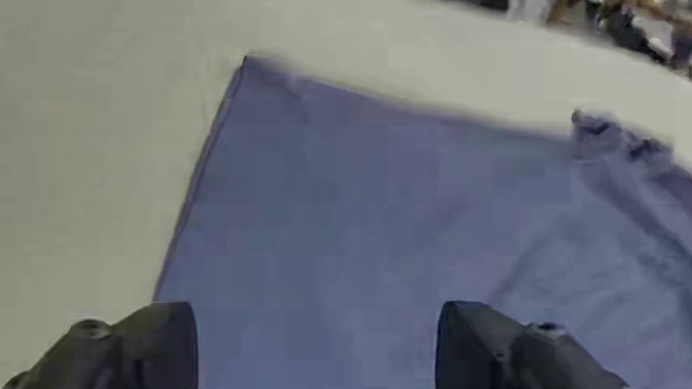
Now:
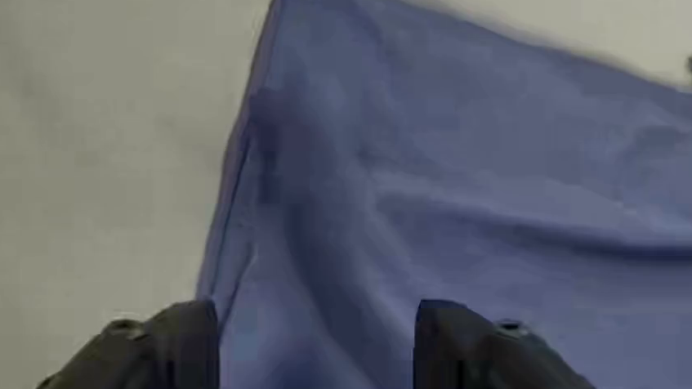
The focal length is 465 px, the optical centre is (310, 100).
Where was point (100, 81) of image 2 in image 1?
[128, 116]
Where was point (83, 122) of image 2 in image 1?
[120, 134]
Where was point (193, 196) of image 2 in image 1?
[181, 170]
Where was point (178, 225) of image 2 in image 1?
[173, 181]
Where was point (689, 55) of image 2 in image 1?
[580, 110]
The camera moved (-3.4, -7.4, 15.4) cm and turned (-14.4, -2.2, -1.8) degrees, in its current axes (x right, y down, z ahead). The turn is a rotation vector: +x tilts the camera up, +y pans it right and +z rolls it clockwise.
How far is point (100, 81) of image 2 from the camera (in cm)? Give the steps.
Match in image 1: (128, 116)
Lens distortion: too large to triangulate
Depth ≈ 21.1 cm
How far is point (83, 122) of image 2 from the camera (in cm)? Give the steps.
Match in image 1: (120, 134)
Lens distortion: too large to triangulate
Depth ≈ 19.2 cm
